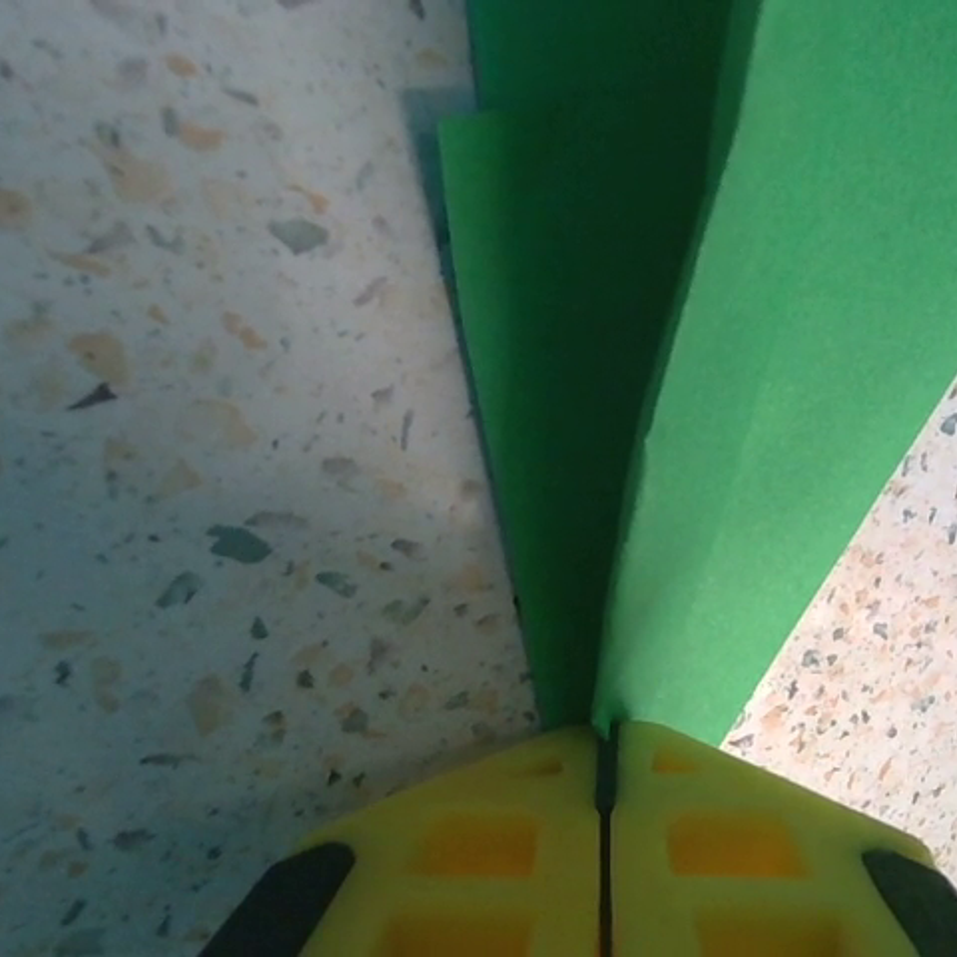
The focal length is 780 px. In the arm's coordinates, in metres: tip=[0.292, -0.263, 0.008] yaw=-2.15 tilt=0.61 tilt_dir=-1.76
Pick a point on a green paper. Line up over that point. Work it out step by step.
Green paper: pixel (916, 140)
Going straight down, the gripper lands at: (599, 757)
Offset right in the picture: about 0.042 m
Offset up in the picture: about 0.071 m
Picture right, in the arm's axes = (cos(yaw), sin(yaw)) = (cos(-2.15), sin(-2.15)) = (-0.547, -0.837)
Picture up, in the arm's axes = (-sin(yaw), cos(yaw)) = (0.837, -0.547)
Move = offset right * picture right + offset up * picture up = 0.042 * (-0.547, -0.837) + 0.071 * (0.837, -0.547) = (0.036, -0.074) m
New position = tip + move = (0.292, -0.263) + (0.036, -0.074) = (0.328, -0.337) m
Distance to move = sqrt(0.036^2 + (-0.074)^2) = 0.082 m
Lined up before the move (within 0.02 m)? 0.082 >= 0.02, so no
